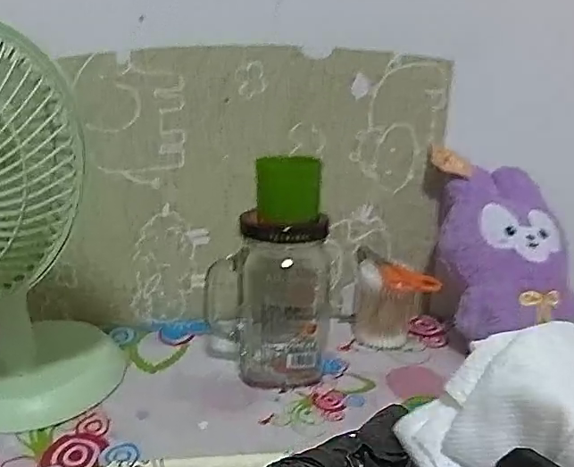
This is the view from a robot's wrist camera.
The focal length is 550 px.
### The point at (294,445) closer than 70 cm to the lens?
yes

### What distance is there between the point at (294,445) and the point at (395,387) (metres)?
I get 0.119 m.

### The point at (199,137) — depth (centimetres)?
Its depth is about 52.9 cm.

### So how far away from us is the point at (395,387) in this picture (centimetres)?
About 45.3 cm.

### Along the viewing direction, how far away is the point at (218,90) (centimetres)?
About 51.9 cm from the camera.

